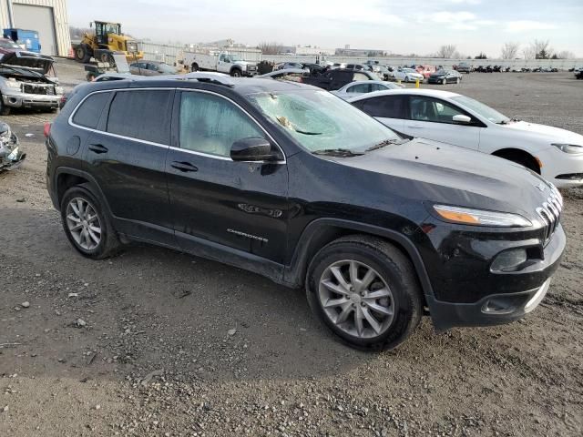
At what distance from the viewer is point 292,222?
3.22 metres

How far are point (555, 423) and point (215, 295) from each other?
259cm

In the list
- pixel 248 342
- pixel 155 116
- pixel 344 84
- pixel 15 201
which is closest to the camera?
pixel 248 342

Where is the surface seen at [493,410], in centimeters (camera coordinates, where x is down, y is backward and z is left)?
(112, -266, -117)

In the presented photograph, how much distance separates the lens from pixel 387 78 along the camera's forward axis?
1614 inches

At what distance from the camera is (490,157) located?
388cm

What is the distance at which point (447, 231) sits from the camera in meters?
2.71

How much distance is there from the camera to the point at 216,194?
3516 millimetres

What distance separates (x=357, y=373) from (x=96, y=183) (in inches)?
116

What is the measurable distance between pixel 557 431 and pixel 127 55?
39581mm

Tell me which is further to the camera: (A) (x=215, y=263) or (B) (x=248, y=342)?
(A) (x=215, y=263)

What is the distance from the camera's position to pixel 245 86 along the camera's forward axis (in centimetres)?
369

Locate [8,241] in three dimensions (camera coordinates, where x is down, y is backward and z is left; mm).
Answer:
(256, -5031, 3115)

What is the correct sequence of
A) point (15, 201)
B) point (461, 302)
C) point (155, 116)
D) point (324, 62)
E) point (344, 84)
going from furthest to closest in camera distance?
point (324, 62)
point (344, 84)
point (15, 201)
point (155, 116)
point (461, 302)

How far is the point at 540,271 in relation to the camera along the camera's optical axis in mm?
2807

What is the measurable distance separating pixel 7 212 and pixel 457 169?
221 inches

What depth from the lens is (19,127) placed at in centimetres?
1223

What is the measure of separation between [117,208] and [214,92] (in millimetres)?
1471

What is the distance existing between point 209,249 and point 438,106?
210 inches

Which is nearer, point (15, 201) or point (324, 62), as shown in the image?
point (15, 201)

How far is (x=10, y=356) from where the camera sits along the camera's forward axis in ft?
10.2

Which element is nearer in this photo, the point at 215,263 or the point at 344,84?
the point at 215,263

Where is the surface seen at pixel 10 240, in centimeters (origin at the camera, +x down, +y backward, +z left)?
(25, -506, 311)
